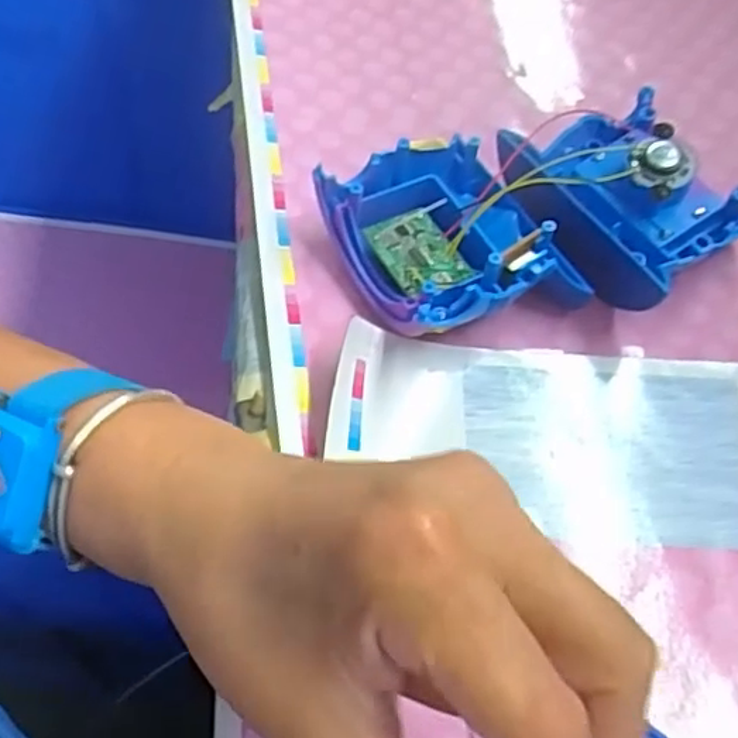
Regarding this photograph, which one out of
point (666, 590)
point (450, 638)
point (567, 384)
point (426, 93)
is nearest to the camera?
point (450, 638)

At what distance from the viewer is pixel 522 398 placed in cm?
31.7

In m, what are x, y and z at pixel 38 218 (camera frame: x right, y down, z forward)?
(-0.366, -0.167, 0.902)

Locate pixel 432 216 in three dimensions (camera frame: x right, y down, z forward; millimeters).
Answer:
(25, -61, 334)

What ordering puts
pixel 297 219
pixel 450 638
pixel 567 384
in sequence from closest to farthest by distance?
pixel 450 638 → pixel 567 384 → pixel 297 219

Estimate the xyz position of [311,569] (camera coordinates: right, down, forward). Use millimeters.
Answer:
(-13, 44, 180)

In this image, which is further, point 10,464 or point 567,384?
point 567,384

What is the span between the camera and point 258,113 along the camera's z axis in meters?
0.39

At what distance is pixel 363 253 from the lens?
33.4 centimetres

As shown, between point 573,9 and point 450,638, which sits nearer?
point 450,638

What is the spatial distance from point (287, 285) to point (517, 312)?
9.4cm

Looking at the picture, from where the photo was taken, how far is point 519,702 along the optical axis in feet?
0.54

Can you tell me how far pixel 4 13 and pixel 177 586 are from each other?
69.6 centimetres

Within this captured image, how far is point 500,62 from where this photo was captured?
1.384ft

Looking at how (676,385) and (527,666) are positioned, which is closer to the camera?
(527,666)

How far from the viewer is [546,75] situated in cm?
41.8

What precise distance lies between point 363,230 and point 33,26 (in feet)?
1.85

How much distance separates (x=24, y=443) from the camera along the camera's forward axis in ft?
0.73

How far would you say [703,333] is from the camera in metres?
0.34

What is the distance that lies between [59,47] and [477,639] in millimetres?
752

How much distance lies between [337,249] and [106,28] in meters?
0.52

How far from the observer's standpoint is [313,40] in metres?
0.42

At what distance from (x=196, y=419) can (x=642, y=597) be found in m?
0.16
